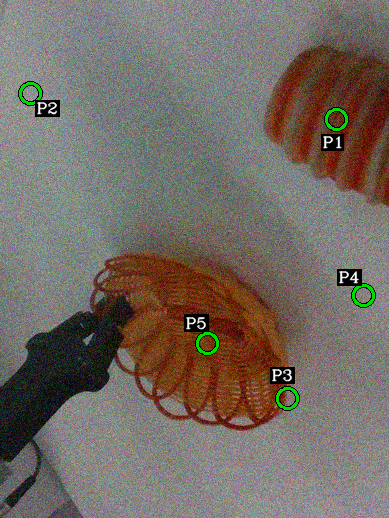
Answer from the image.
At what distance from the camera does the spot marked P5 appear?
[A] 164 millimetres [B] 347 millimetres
B
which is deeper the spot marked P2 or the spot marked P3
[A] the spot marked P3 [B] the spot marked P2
B
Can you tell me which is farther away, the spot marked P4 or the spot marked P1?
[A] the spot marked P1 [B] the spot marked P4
B
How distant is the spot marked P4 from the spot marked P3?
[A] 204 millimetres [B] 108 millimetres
B
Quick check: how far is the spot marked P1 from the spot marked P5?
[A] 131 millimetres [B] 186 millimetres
B
